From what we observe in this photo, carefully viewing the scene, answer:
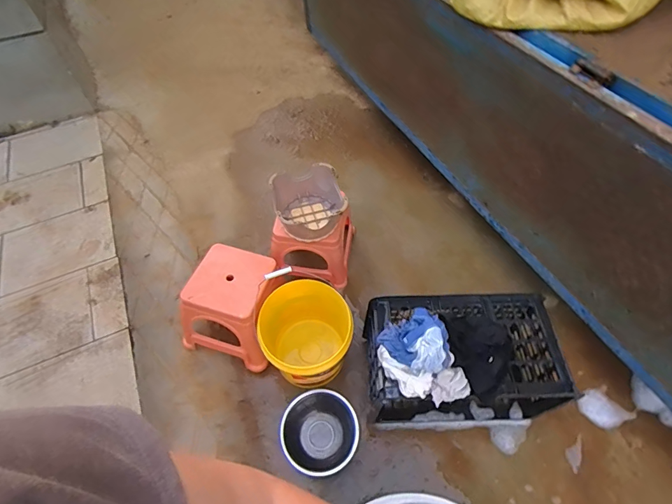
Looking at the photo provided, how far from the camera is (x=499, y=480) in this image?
1.157 meters

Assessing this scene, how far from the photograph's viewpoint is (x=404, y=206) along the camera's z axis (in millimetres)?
1698

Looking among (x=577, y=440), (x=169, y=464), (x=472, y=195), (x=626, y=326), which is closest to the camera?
(x=169, y=464)

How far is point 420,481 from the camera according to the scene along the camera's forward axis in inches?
44.82

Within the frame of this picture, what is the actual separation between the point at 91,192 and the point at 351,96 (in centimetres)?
136.8

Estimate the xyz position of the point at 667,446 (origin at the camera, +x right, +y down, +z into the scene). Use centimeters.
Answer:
(101.3, 59.0, 124.5)

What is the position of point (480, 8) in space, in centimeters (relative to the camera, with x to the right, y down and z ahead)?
(37.9, -64.2, 98.1)

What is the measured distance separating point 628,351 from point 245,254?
1.120m

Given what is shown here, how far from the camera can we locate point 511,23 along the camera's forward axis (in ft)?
3.142

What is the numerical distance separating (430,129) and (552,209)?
63.2 centimetres

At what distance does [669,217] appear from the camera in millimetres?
834

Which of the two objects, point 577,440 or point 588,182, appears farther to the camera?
point 577,440

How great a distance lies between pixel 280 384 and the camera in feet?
4.184

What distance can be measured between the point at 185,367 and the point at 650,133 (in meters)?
1.381

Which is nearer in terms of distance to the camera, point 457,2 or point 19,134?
point 457,2

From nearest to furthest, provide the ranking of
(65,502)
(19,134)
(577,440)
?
(65,502) → (577,440) → (19,134)

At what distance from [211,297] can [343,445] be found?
57.9 cm

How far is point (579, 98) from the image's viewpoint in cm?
84.4

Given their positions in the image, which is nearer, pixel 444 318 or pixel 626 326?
pixel 444 318

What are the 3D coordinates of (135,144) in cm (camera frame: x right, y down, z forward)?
(-104.3, -56.1, 195.5)

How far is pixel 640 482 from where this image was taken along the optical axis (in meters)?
1.162

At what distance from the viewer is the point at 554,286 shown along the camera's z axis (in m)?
1.216

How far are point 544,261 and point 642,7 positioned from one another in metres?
0.692
